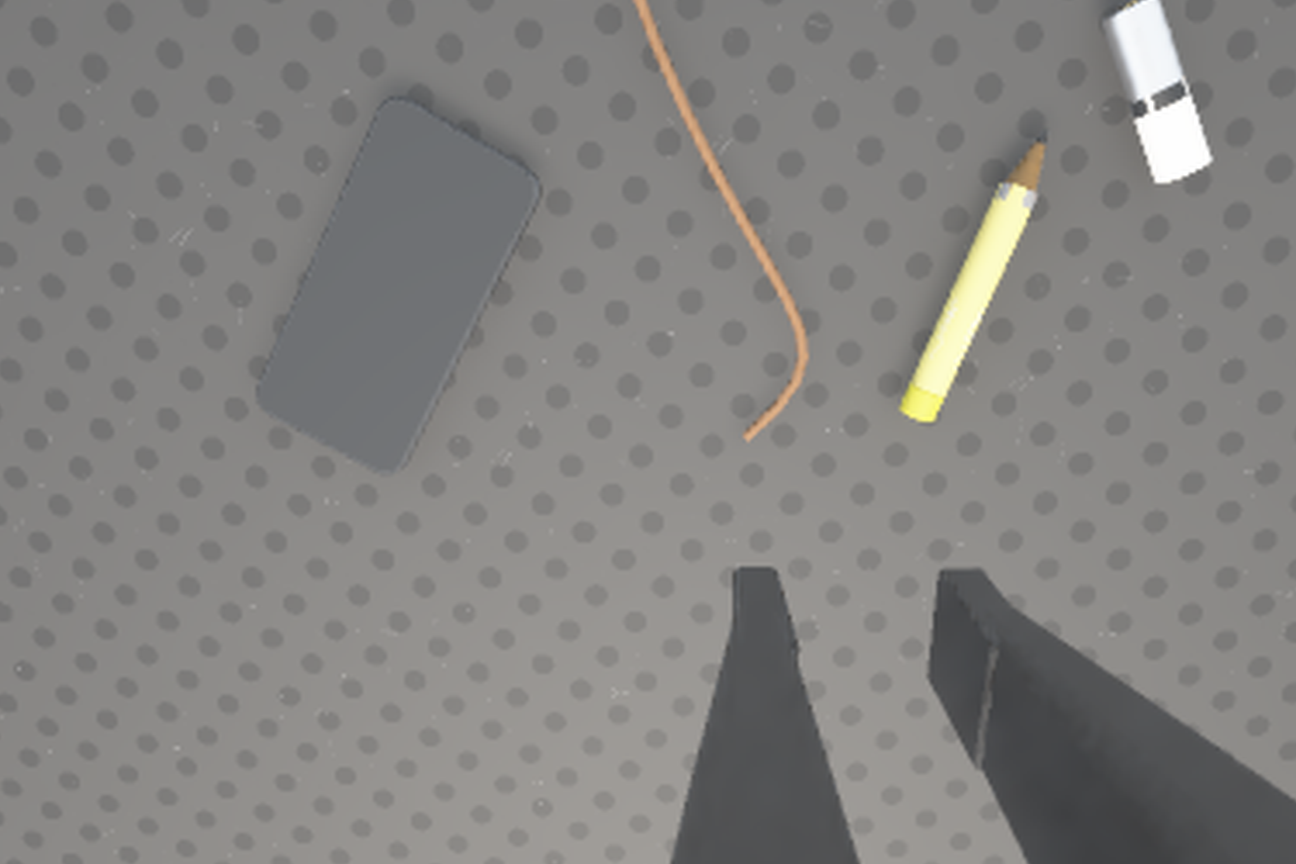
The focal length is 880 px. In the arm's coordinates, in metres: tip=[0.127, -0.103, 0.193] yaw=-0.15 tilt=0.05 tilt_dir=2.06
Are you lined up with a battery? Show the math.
Battery: at (1156, 88)
Where the gripper would land: (749, 362)
Offset right in the image ≈ 0.158 m
Offset up in the image ≈ 0.115 m
Image right, in the arm's axes = (cos(yaw), sin(yaw)) = (cos(-0.15), sin(-0.15)) = (0.989, -0.149)
Image up, in the arm's axes = (-sin(yaw), cos(yaw)) = (0.149, 0.989)
Move = offset right × image right + offset up × image up = 0.158 × (0.989, -0.149) + 0.115 × (0.149, 0.989) = (0.173, 0.090) m
Target = tip + move = (0.127, -0.103) + (0.173, 0.090) = (0.300, -0.013) m
Length of the move = √(0.173² + 0.090²) = 0.195 m
Lined up (within 0.02 m)? 0.195 ≥ 0.02, so no
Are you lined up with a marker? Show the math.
Marker: at (976, 285)
Where the gripper would land: (749, 362)
Offset right in the image ≈ 0.095 m
Offset up in the image ≈ 0.038 m
Image right, in the arm's axes = (cos(yaw), sin(yaw)) = (cos(-0.15), sin(-0.15)) = (0.989, -0.149)
Image up, in the arm's axes = (-sin(yaw), cos(yaw)) = (0.149, 0.989)
Move = offset right × image right + offset up × image up = 0.095 × (0.989, -0.149) + 0.038 × (0.149, 0.989) = (0.100, 0.023) m
Target = tip + move = (0.127, -0.103) + (0.100, 0.023) = (0.227, -0.080) m
Length of the move = √(0.100² + 0.023²) = 0.103 m
Lined up (within 0.02 m)? 0.103 ≥ 0.02, so no
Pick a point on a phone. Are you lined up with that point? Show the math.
Phone: at (395, 285)
Where the gripper would land: (749, 362)
Offset right in the image ≈ -0.161 m
Offset up in the image ≈ 0.035 m
Image right, in the arm's axes = (cos(yaw), sin(yaw)) = (cos(-0.15), sin(-0.15)) = (0.989, -0.149)
Image up, in the arm's axes = (-sin(yaw), cos(yaw)) = (0.149, 0.989)
Move = offset right × image right + offset up × image up = -0.161 × (0.989, -0.149) + 0.035 × (0.149, 0.989) = (-0.154, 0.059) m
Target = tip + move = (0.127, -0.103) + (-0.154, 0.059) = (-0.027, -0.044) m
Length of the move = √((-0.154)² + 0.059²) = 0.165 m
Lined up (within 0.02 m)? 0.165 ≥ 0.02, so no
